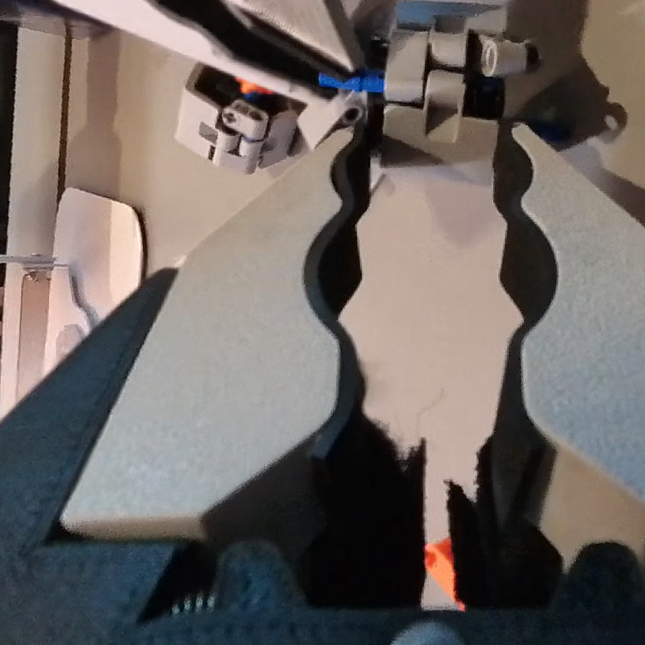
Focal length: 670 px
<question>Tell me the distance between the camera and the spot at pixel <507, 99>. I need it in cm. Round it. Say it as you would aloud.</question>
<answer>Seventeen centimetres</answer>
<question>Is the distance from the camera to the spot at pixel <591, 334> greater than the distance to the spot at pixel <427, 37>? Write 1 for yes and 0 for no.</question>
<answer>0</answer>
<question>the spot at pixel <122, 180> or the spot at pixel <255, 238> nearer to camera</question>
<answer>The spot at pixel <255, 238></answer>
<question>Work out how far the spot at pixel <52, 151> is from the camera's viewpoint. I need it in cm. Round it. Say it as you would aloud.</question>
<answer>Fifty-four centimetres</answer>
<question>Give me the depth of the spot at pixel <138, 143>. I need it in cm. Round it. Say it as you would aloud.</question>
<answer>Thirty-nine centimetres</answer>
